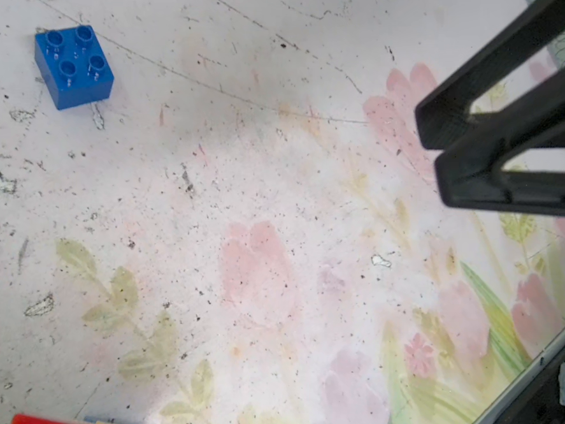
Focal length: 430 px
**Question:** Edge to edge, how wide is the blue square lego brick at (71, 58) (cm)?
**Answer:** Something like 3.5 centimeters.

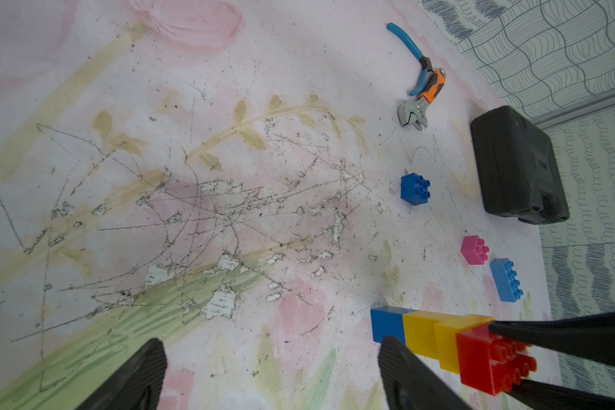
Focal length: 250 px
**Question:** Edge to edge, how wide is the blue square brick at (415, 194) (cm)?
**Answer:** Something like 3.5 centimeters.

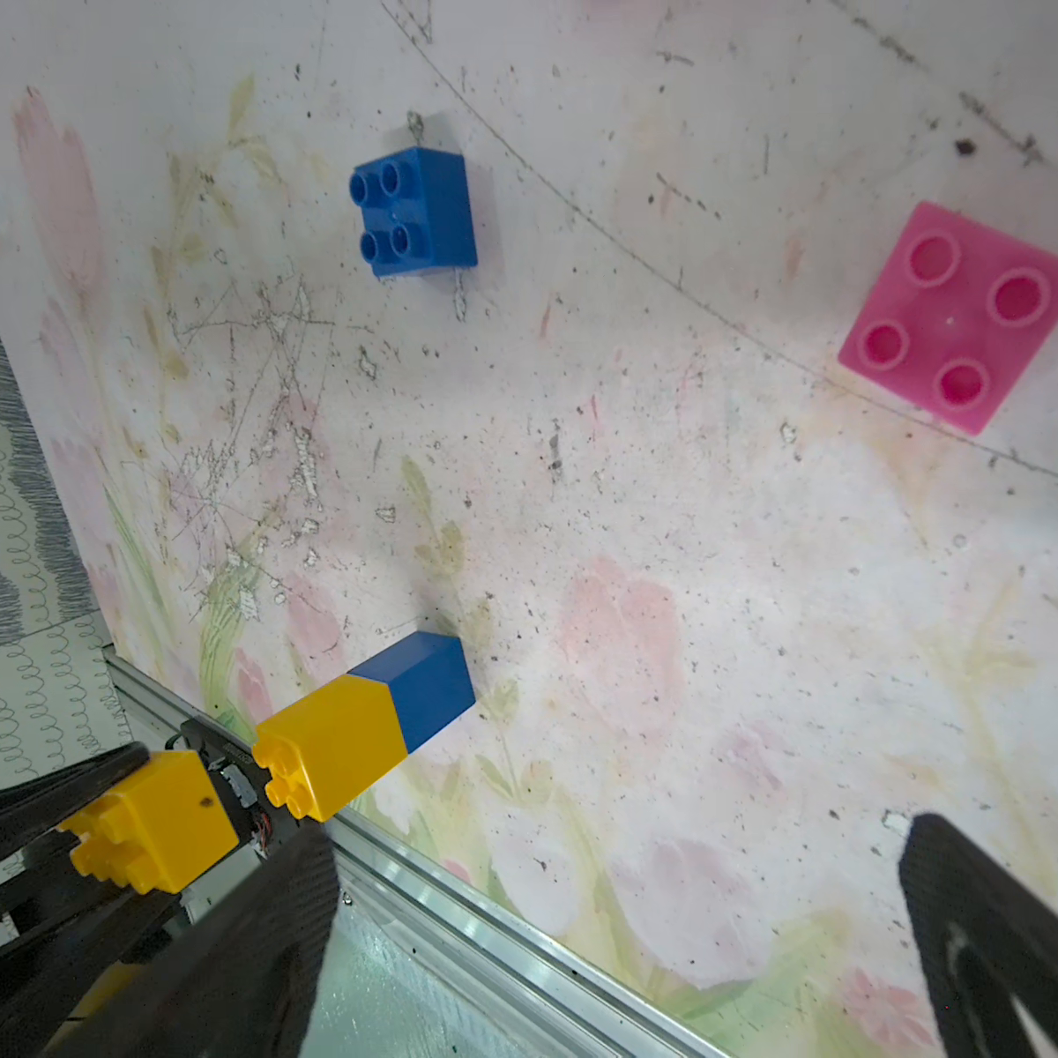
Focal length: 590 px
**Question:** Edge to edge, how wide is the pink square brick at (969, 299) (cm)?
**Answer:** Something like 3.2 centimeters.

